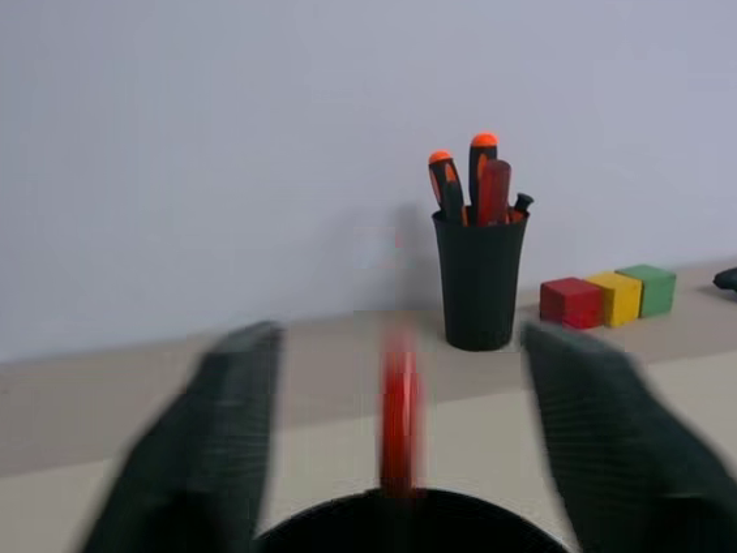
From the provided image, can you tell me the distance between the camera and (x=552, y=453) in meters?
0.090

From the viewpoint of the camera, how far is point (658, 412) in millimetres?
68

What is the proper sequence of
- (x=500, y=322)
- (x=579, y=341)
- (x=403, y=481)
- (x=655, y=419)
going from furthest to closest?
(x=500, y=322) → (x=403, y=481) → (x=579, y=341) → (x=655, y=419)

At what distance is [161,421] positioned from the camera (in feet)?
0.222

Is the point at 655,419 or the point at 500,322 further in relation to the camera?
the point at 500,322

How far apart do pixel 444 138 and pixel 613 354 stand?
1.656 ft

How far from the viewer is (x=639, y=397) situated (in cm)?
7.0

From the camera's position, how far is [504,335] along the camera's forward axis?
1.600ft

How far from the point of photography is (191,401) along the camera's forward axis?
70mm

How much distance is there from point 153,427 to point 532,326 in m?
0.072

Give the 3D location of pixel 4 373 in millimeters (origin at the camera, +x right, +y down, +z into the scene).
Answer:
(-375, 101, 515)

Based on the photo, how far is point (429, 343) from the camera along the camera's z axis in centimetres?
50.6

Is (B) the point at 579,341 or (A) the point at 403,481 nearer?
(B) the point at 579,341

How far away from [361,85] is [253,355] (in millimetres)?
488

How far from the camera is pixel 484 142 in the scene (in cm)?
44.6

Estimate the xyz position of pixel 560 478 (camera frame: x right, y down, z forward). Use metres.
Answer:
(0.032, 0.034, 0.086)

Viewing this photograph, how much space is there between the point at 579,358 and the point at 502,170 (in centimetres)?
37.9
